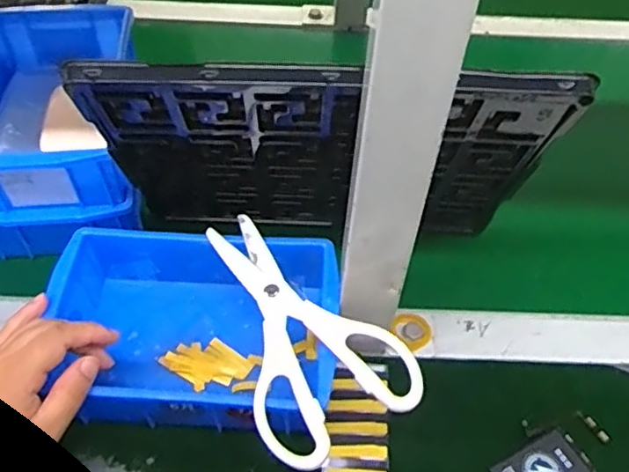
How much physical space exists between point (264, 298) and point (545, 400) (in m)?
0.22

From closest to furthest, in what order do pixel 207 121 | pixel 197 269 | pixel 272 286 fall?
pixel 207 121, pixel 272 286, pixel 197 269

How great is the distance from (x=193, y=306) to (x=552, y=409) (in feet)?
0.92

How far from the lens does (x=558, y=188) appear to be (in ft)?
1.95

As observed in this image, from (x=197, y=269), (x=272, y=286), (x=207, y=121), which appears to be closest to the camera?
(x=207, y=121)

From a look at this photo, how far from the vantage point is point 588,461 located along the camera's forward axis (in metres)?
0.43

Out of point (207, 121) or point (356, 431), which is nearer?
point (207, 121)

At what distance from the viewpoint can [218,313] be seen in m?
0.49

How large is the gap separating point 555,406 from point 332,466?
6.70 inches

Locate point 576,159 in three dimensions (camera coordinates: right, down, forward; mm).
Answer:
(256, -74, 613)

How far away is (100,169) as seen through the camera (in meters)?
0.46

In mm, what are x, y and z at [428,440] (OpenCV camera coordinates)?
(80, 144, 441)

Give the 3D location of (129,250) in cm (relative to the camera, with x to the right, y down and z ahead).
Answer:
(-14.3, 1.1, 48.5)

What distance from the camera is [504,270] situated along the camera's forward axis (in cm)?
53.8

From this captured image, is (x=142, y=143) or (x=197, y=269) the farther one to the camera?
(x=197, y=269)

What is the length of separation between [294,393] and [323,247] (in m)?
0.12

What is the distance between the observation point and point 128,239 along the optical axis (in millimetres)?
479

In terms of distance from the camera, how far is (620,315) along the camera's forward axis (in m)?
0.51

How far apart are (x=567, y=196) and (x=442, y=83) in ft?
1.17

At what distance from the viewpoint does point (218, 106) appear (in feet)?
1.22

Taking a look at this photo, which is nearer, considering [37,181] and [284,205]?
[37,181]

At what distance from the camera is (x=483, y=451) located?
43.7 centimetres

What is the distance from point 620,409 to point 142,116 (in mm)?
393
